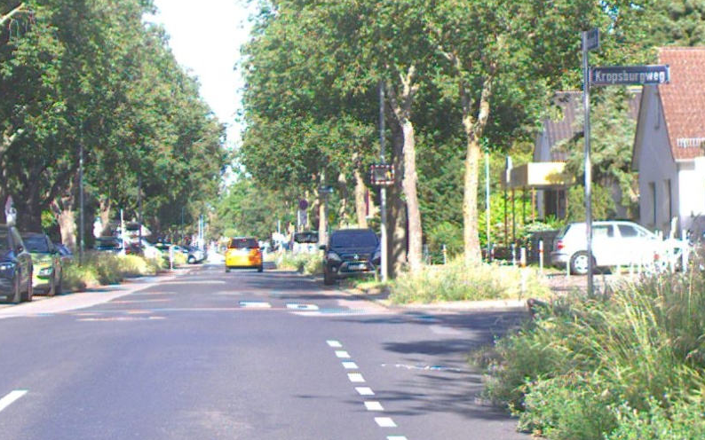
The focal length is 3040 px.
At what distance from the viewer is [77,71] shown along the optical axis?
69478mm

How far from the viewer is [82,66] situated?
69.7m

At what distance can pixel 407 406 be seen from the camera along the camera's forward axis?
24.2m

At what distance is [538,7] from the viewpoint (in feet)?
170

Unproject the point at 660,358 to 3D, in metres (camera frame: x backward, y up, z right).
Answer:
(-19.83, -0.89, 2.00)

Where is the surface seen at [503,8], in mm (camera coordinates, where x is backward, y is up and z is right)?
(-51278, 3533, 2538)

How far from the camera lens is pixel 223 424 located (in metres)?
22.0

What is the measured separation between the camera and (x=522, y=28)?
55.0 meters

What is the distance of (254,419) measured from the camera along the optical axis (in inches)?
878

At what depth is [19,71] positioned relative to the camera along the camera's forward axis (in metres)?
72.2

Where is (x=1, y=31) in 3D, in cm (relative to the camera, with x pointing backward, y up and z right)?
(-6512, 402, -753)

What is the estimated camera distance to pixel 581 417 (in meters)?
20.9
